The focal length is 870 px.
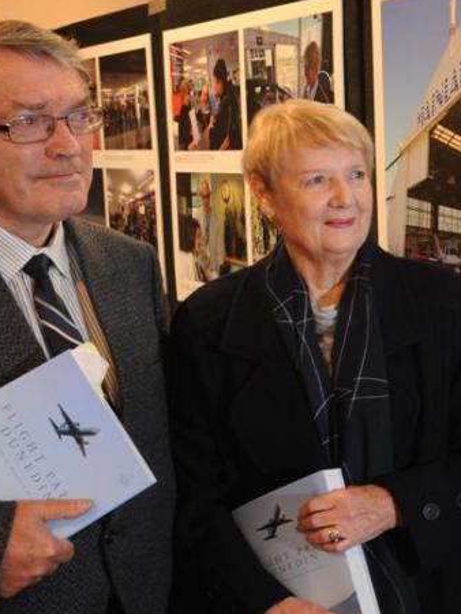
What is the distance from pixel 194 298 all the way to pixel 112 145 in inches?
74.4

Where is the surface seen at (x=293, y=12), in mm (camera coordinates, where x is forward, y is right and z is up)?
(2387, 177, 817)

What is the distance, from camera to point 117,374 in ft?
4.84

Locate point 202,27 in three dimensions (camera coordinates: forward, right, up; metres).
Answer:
(2.74, -0.09, 0.89)

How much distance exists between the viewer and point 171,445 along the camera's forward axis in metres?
1.57

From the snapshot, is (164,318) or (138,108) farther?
(138,108)

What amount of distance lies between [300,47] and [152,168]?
36.1 inches

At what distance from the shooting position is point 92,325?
4.91 feet

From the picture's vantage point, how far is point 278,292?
1549 mm

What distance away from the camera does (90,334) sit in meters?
1.48

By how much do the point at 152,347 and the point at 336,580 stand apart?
0.49 meters

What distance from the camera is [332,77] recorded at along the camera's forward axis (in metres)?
2.33

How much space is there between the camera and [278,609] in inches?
56.1

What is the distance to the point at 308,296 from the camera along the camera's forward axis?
5.08 ft

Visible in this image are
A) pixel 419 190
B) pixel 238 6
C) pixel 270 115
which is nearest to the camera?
pixel 270 115

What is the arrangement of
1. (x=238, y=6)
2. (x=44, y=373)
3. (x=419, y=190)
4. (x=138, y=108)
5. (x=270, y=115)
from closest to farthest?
(x=44, y=373), (x=270, y=115), (x=419, y=190), (x=238, y=6), (x=138, y=108)

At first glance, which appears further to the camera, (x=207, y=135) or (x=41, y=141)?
(x=207, y=135)

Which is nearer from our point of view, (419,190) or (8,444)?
(8,444)

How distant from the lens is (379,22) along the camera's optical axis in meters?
2.18

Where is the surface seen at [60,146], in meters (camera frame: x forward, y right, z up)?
(1.36, -0.27, 0.25)

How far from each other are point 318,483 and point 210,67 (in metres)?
1.71

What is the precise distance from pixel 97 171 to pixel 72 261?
2.04 meters

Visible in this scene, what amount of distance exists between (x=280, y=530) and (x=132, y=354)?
38 centimetres
